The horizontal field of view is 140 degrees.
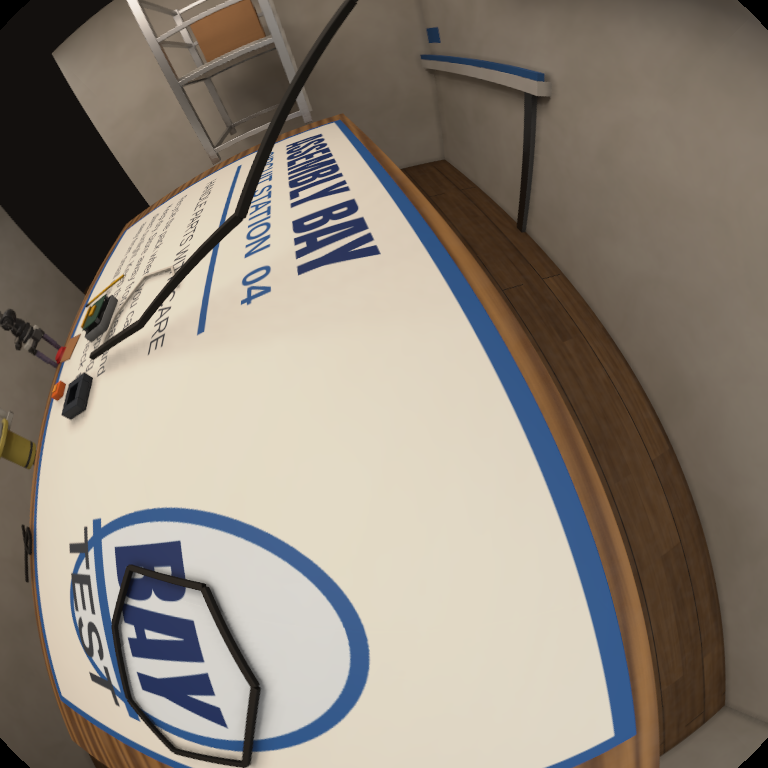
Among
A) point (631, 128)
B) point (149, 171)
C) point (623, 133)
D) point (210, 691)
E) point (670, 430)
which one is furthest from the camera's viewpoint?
point (149, 171)

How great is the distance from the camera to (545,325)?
49.93 inches

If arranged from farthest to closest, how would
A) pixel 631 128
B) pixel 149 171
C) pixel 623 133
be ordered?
1. pixel 149 171
2. pixel 623 133
3. pixel 631 128

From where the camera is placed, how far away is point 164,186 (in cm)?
165.3

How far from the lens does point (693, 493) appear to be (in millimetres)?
772

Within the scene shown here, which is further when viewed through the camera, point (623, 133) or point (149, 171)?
point (149, 171)

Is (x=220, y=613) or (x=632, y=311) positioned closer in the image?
(x=220, y=613)

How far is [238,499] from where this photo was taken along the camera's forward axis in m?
0.335

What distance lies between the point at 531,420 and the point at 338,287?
1.078 feet

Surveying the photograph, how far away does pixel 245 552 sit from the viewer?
0.995ft

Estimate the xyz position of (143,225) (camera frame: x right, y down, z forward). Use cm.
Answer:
(-101.9, -67.1, 93.9)

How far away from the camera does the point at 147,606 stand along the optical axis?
27.9cm

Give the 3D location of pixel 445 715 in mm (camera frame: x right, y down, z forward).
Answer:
(61, 331, 184)

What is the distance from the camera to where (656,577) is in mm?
696

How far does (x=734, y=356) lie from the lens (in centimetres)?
51.8

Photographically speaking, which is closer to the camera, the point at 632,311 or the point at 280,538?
the point at 280,538

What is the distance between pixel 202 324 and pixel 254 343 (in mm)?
150

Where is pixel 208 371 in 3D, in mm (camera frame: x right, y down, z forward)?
(-274, -19, 439)

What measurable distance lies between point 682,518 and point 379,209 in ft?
4.878

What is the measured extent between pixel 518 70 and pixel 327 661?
5.903ft

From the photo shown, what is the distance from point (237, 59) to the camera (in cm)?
85.6

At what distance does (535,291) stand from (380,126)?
5.665ft

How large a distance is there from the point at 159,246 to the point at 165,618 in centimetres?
97.8
